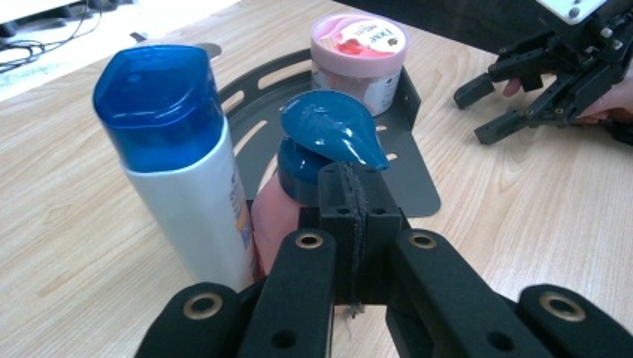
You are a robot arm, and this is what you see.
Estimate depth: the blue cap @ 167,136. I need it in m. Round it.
0.09
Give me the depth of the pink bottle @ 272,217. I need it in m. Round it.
0.15
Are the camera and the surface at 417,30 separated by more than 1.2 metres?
no
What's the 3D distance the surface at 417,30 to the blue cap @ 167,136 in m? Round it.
0.49
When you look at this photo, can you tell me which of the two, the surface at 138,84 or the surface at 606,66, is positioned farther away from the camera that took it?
surface at 606,66
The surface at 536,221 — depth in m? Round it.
0.27
